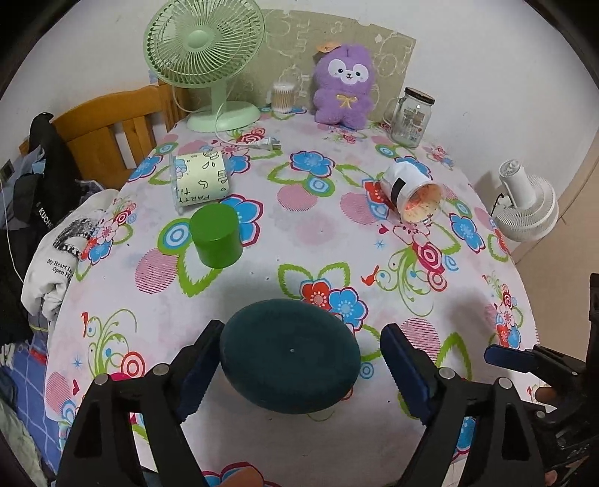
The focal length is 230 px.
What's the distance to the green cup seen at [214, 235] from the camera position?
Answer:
The camera is separated from the green cup seen at [214, 235] by 199 millimeters.
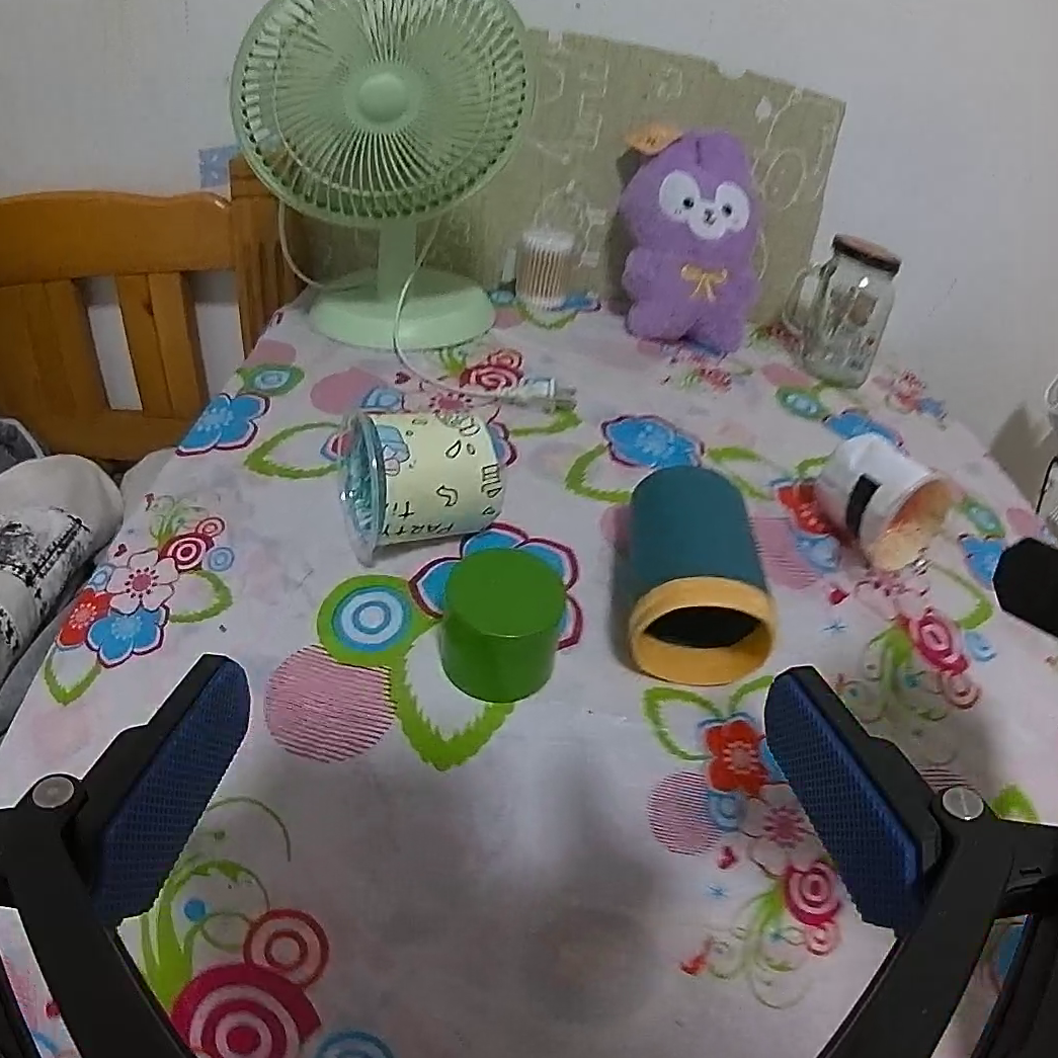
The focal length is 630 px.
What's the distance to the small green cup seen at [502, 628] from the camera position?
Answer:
The camera is separated from the small green cup seen at [502, 628] by 235 millimeters.
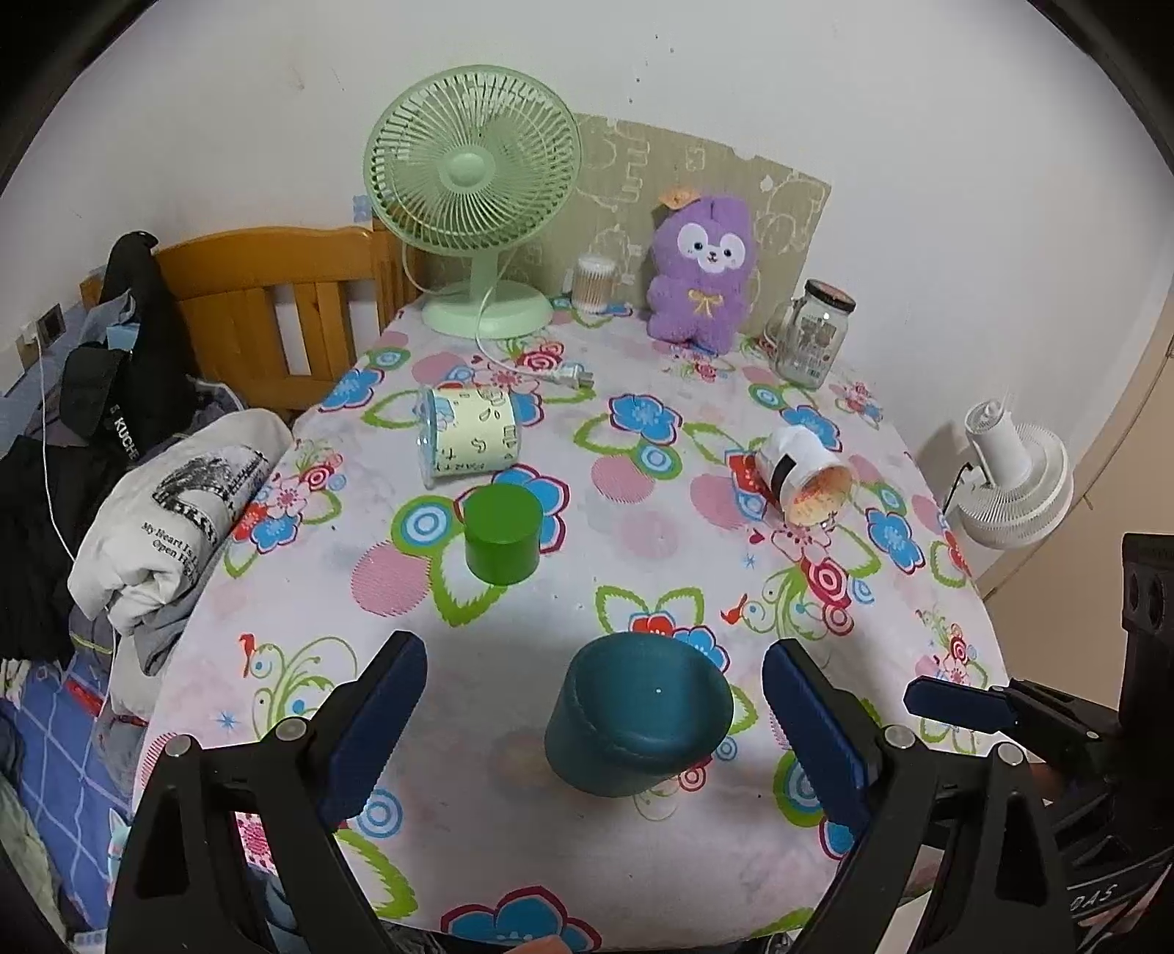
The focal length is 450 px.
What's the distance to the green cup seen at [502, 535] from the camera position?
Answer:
The camera is separated from the green cup seen at [502, 535] by 264 millimeters.
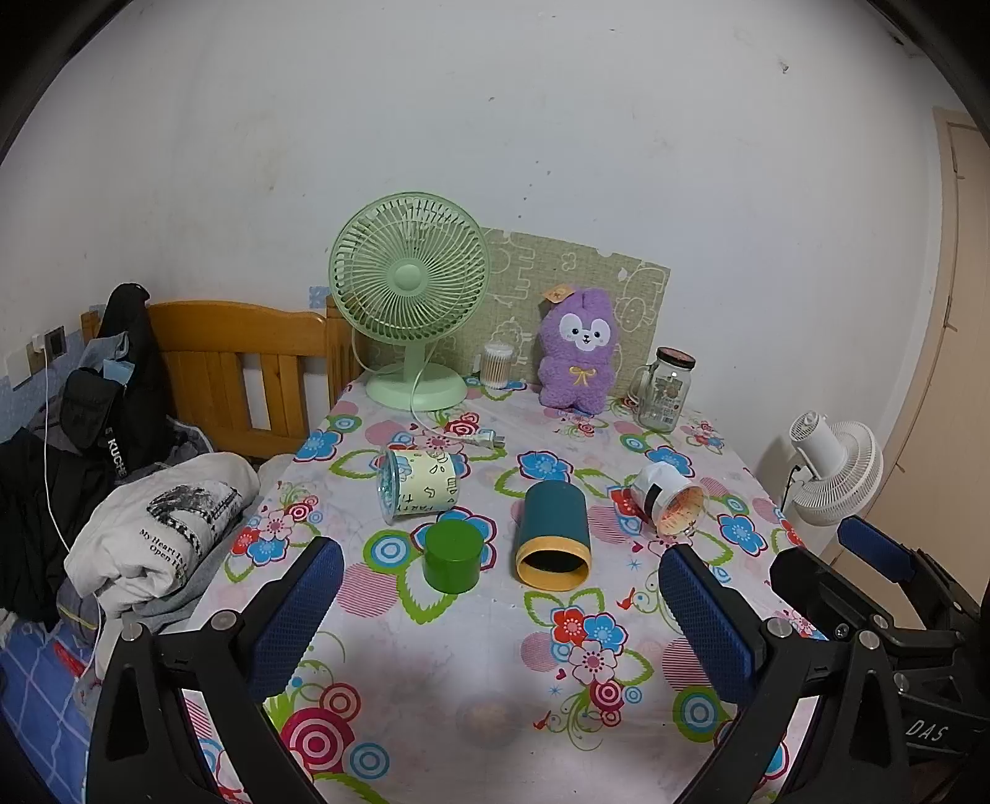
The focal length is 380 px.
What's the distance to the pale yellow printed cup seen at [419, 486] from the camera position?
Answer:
The camera is separated from the pale yellow printed cup seen at [419, 486] by 356 millimeters.
